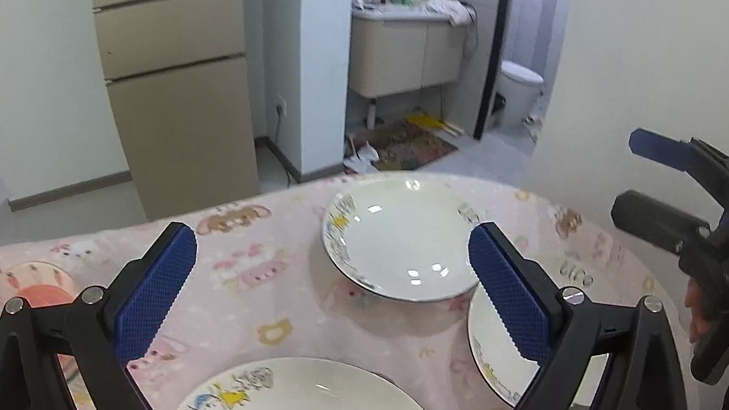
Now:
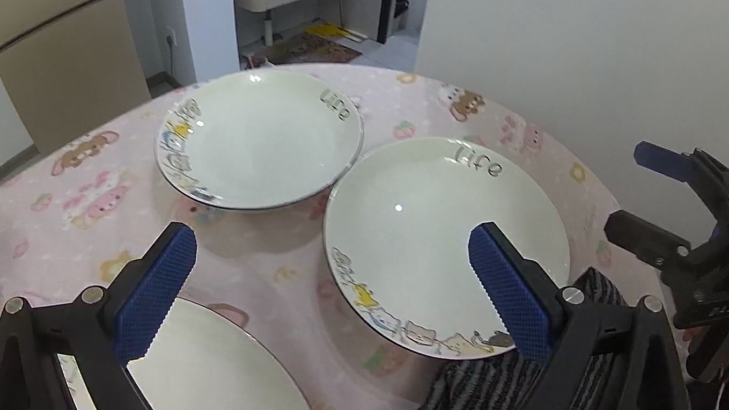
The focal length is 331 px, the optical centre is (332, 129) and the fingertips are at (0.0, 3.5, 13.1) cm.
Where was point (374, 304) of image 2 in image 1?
[494, 379]
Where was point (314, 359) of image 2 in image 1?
out of view
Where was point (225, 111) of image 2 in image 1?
[377, 210]
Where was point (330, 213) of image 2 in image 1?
[471, 311]
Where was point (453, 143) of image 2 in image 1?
[561, 258]
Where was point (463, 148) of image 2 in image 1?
[567, 263]
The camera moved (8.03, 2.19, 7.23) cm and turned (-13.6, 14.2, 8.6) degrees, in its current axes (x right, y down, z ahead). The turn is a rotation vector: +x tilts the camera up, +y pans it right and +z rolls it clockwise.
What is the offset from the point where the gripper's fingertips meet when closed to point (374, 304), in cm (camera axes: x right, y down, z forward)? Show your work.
Match in image 1: (494, 379)
Lens distortion: too large to triangulate
Depth ≈ 19.5 cm
Right of the camera ≈ 2.7 cm
Down from the camera ≈ 11.5 cm
Offset = (right, down, depth) - fingertips = (2.7, 11.5, 19.5) - (0.0, 3.5, 13.1) = (2.7, 8.0, 6.4) cm
Between the fingers? no
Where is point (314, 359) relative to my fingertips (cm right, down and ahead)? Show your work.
Match in image 1: out of view, so can't triangulate
Depth ≈ 18.1 cm
Right of the camera ≈ -1.2 cm
Down from the camera ≈ 15.3 cm
Offset = (right, down, depth) - fingertips = (-1.2, 15.3, 18.1) - (0.0, 3.5, 13.1) = (-1.2, 11.8, 5.0) cm
Between the fingers? no
